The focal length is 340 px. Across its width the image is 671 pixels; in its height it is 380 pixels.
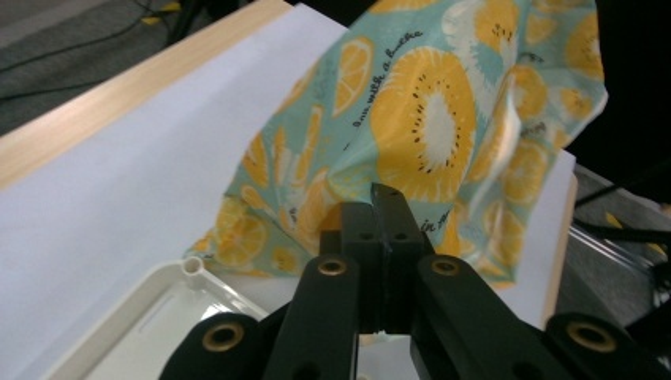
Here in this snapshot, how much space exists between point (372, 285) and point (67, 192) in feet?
1.17

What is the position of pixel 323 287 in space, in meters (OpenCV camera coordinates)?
(-0.002, 0.018, 0.065)

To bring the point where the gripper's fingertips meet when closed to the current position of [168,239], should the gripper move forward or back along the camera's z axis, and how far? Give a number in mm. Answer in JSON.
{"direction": "forward", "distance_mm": 206}

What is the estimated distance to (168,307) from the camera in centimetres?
28.7

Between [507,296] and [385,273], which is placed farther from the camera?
[507,296]

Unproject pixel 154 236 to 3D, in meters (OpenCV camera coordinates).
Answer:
(-0.169, 0.043, 0.318)

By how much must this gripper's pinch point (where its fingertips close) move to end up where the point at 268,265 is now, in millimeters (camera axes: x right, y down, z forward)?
(-70, 60, 194)

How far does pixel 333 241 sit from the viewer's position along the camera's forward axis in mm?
91

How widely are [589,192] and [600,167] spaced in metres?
0.16

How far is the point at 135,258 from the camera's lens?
0.30 meters

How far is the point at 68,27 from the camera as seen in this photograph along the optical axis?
1.27 m

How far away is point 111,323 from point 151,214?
0.11 m

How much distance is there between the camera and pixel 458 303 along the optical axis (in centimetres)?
6.1

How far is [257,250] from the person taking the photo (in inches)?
11.54

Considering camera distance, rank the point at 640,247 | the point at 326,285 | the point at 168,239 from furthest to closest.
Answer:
1. the point at 640,247
2. the point at 168,239
3. the point at 326,285

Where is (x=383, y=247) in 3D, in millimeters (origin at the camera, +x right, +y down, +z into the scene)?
(11, 13, 79)

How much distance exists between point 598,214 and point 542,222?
1.30 m

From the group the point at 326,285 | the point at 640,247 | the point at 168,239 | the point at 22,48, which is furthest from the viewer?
the point at 640,247

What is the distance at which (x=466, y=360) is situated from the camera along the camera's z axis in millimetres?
51

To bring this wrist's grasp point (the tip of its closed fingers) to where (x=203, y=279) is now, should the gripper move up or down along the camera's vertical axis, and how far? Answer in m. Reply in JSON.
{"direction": "down", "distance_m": 0.066}

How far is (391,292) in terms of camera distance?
0.08 metres

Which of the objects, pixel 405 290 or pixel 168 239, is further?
pixel 168 239

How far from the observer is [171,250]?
1.033ft

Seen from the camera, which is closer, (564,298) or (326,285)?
(326,285)

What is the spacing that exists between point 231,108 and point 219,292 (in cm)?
23.0

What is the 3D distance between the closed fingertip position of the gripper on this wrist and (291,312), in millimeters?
59

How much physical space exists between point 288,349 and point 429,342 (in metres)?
0.03
